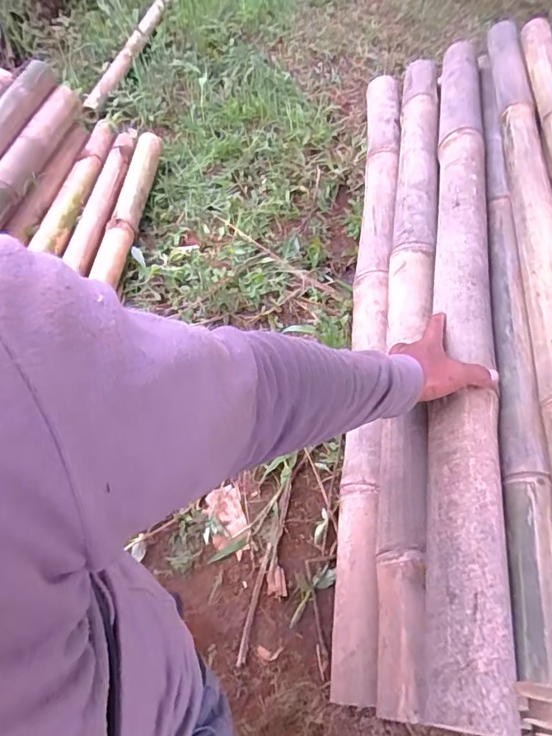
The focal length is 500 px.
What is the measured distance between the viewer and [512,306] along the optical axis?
66.8cm

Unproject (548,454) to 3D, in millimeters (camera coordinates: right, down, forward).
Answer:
(281, 89, 512)

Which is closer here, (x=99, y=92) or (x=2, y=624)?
(x=2, y=624)

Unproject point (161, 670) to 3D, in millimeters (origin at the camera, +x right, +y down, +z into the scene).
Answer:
(-73, 192, 315)

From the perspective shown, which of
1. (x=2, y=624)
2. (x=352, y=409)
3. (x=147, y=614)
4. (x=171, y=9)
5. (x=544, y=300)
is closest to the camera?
(x=2, y=624)

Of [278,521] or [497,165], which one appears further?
[497,165]

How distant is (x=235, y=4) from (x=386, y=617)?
185.9 centimetres

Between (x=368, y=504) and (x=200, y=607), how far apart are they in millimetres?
245

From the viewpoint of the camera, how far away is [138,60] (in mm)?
1242

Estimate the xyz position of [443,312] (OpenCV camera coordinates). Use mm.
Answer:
(216, -72, 639)

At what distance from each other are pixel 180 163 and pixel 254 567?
33.15 inches

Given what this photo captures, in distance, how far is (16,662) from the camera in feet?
0.42

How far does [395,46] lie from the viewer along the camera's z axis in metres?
1.53

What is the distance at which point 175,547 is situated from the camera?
65.0 cm

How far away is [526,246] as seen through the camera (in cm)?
68.7

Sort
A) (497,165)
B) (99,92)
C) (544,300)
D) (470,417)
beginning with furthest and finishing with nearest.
(99,92), (497,165), (544,300), (470,417)

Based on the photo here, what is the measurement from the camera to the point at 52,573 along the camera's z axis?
13.3cm

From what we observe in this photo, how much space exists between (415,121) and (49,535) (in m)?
1.08

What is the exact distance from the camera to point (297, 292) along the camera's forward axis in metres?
0.89

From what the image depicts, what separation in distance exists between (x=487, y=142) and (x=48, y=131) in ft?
2.69

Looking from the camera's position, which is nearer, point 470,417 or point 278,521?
point 470,417

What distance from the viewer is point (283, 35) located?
60.83 inches

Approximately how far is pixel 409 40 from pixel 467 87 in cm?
73.1
